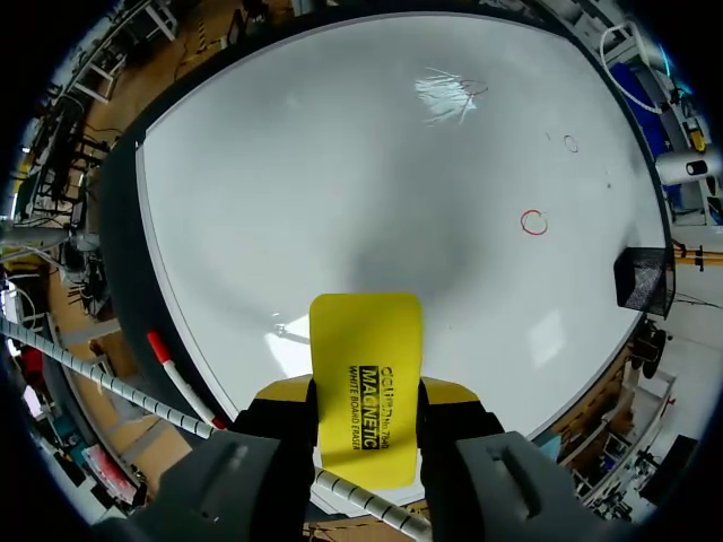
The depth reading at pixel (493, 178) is 0.18 meters.
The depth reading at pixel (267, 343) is 0.18 meters.
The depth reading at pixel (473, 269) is 0.19 meters.
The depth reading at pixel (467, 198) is 0.18 meters.
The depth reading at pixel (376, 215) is 0.18 meters.
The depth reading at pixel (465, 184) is 0.18 meters.
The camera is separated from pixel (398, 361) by 0.09 meters.
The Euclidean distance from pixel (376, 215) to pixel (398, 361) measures 0.12 meters.
